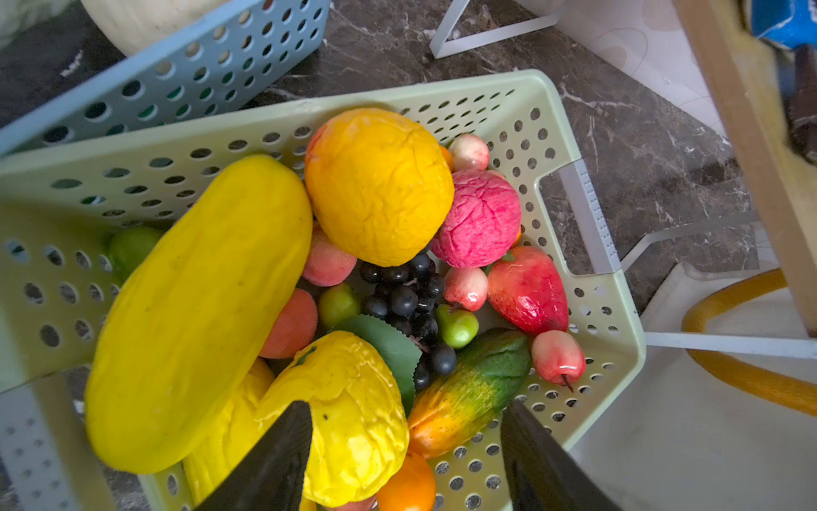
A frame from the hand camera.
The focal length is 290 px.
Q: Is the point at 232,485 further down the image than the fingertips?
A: yes
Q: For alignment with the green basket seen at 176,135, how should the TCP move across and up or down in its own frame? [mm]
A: left 87, then up 77
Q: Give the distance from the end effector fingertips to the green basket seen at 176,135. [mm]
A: 130
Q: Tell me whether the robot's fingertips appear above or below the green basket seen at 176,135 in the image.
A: below
